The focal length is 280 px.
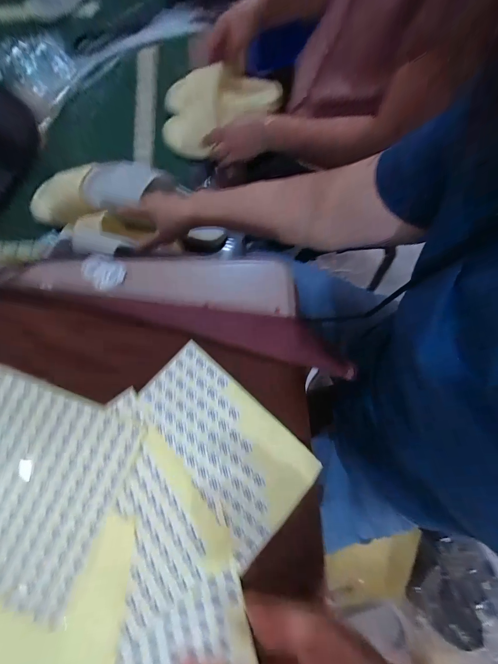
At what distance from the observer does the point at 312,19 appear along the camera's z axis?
0.881 metres

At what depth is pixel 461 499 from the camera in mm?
206

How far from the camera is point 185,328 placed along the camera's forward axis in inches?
10.46

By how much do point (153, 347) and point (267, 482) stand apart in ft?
0.536

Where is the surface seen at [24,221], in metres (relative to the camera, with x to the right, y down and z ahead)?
(-0.731, -0.346, 0.907)

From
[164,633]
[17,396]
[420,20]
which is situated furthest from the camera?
[420,20]

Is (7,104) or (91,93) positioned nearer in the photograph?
(7,104)

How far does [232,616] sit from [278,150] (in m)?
0.730

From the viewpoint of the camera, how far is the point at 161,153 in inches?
24.80

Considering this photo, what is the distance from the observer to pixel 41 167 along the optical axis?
2.628 ft

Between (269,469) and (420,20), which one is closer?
(269,469)

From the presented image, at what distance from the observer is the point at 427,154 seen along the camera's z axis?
244mm

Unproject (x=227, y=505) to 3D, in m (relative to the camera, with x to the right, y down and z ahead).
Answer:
(-0.019, 0.154, 0.227)

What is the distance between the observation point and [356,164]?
31.8 cm

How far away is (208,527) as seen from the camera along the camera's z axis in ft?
0.727

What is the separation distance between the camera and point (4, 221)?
87.9cm

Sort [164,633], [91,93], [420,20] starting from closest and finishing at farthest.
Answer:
[164,633] → [420,20] → [91,93]

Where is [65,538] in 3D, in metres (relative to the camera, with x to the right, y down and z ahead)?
(-0.157, 0.178, 0.216)

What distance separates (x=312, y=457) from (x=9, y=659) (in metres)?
0.281

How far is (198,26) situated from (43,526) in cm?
109.7

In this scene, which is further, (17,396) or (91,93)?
(91,93)

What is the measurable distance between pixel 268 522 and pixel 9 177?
108.1cm

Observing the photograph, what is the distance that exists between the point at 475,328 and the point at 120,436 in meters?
0.293
